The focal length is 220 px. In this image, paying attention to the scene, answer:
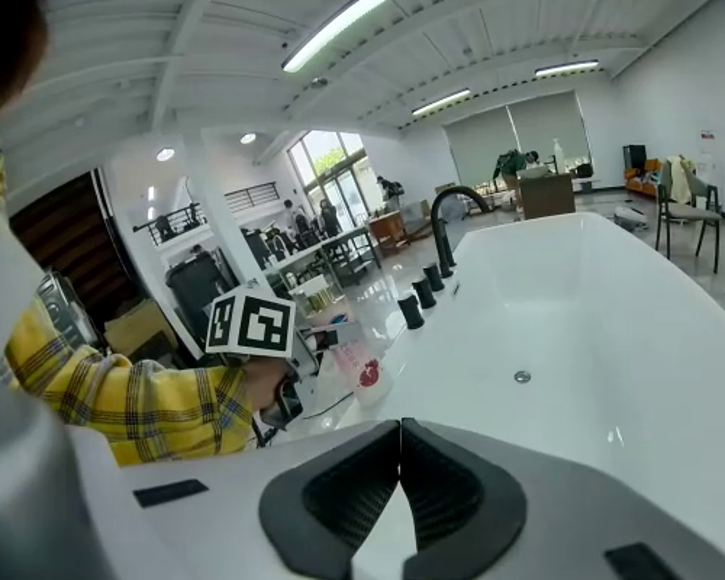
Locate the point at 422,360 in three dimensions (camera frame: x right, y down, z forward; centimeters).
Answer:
(13.2, 15.7, 46.0)

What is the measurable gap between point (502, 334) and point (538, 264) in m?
0.442

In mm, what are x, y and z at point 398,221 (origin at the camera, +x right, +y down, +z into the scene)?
(674, -1374, 4238)

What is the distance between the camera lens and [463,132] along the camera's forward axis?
4.653m

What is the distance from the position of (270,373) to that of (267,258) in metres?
2.775

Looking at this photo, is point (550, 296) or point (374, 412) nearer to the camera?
point (374, 412)

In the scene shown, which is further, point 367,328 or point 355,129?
point 355,129

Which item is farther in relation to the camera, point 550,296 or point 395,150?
point 395,150

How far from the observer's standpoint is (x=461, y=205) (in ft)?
16.660

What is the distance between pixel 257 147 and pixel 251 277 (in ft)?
25.877

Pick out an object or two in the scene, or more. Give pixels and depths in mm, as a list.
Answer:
- bottle (367,369): 344 mm

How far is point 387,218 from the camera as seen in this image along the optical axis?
401.3cm

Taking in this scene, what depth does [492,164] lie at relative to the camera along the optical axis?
182.00 inches

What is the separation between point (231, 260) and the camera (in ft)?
7.419

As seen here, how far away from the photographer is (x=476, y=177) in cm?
495.2

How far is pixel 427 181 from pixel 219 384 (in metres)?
6.319

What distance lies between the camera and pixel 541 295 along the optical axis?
0.950 metres

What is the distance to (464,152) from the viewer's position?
485.1cm
